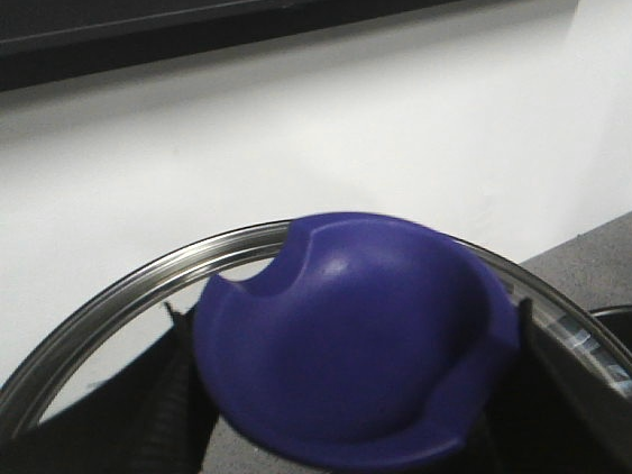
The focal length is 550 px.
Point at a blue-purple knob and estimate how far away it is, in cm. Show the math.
Pixel: (360, 355)
Endpoints: (248, 279), (480, 413)
Size in the image = sqrt((480 - 248)^2 + (413 - 279)^2) = 268 px
Actual size ≈ 5.1 cm
Distance from the camera = focal length * actual size / size in the image = 550 * 5.1 / 268 = 10.5 cm
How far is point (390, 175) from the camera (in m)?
0.451
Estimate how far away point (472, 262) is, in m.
0.113
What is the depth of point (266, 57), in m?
0.360
